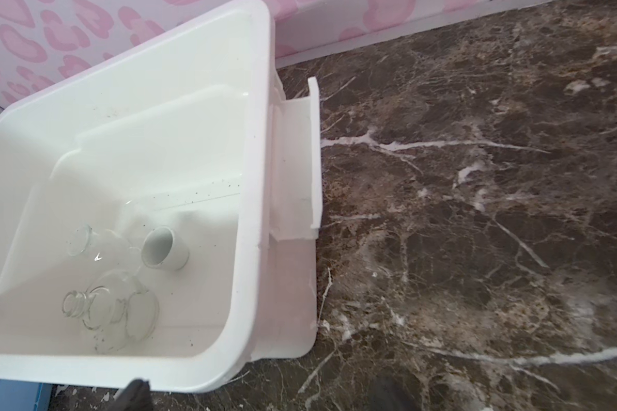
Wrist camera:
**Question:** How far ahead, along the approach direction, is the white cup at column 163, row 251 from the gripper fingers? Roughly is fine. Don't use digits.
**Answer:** twenty-five centimetres

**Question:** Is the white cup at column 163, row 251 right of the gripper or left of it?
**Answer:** left

